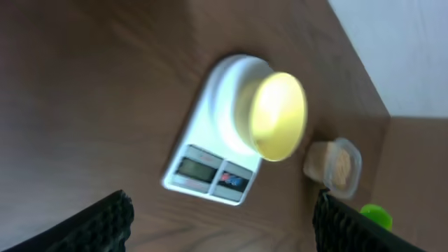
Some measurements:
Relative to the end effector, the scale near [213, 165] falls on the left.
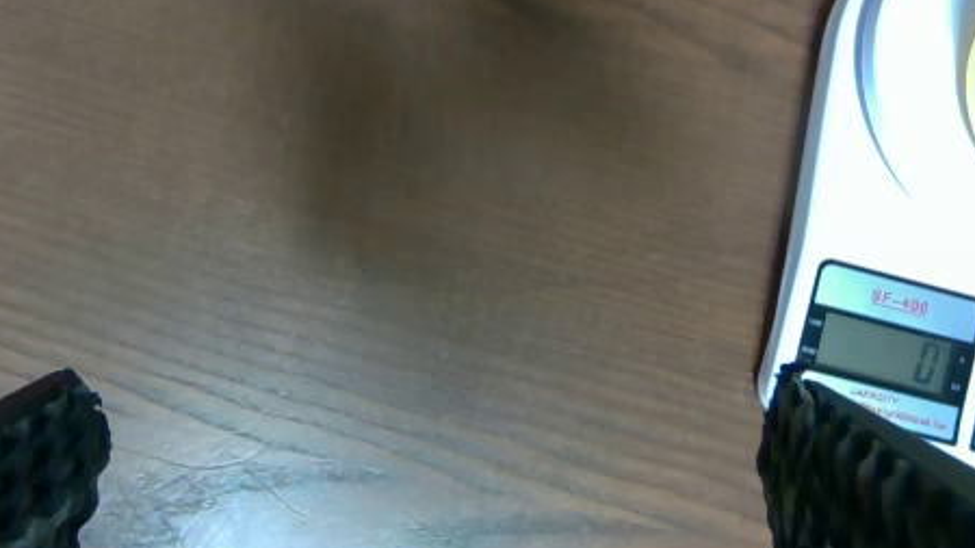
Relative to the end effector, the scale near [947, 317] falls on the right.
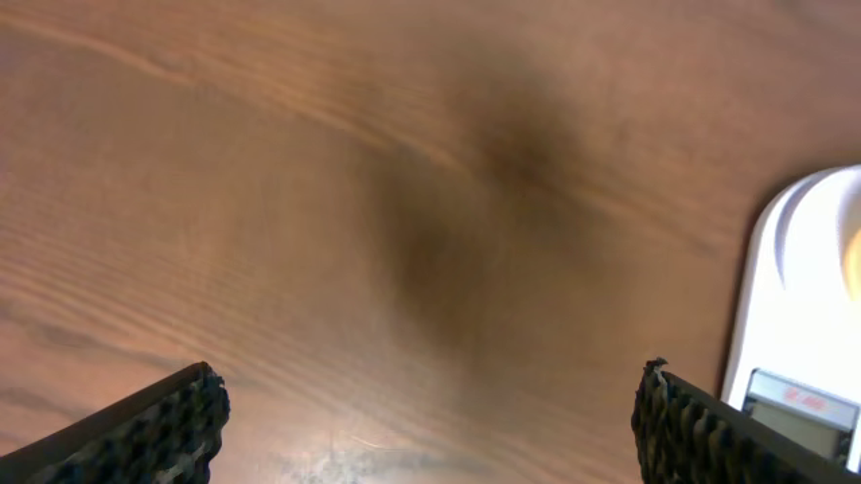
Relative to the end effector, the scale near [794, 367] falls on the right.
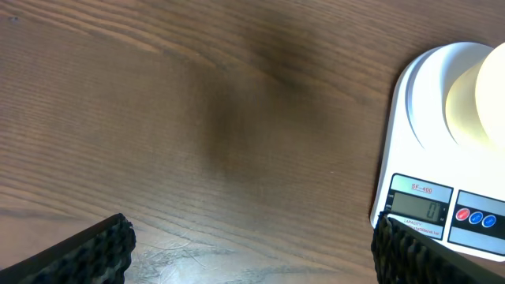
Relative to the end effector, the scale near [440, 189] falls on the right.
